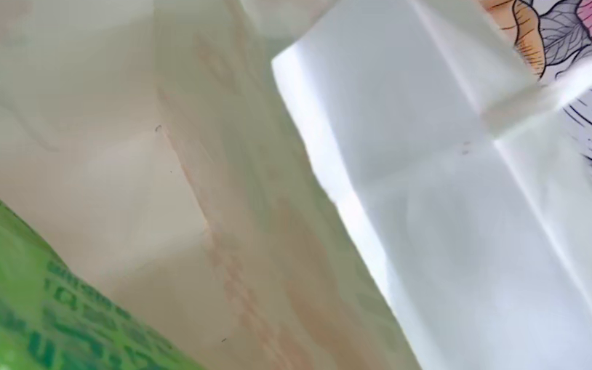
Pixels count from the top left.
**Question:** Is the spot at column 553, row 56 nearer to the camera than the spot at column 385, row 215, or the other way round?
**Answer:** the spot at column 385, row 215

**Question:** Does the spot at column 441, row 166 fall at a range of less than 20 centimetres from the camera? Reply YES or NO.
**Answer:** YES

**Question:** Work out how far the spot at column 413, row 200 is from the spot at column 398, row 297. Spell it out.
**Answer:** two centimetres

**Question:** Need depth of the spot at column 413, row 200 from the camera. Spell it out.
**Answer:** eleven centimetres

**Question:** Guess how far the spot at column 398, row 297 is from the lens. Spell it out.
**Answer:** eleven centimetres

